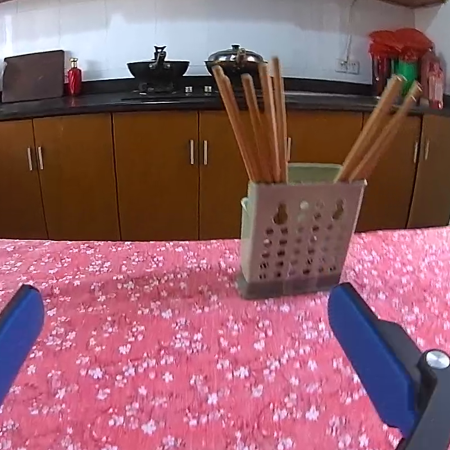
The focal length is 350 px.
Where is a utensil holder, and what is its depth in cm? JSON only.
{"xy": [296, 225], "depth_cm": 35.9}
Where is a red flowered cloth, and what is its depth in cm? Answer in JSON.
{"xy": [172, 413], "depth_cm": 23.8}
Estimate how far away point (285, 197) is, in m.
0.344
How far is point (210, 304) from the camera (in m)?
0.380
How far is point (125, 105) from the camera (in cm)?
147.1
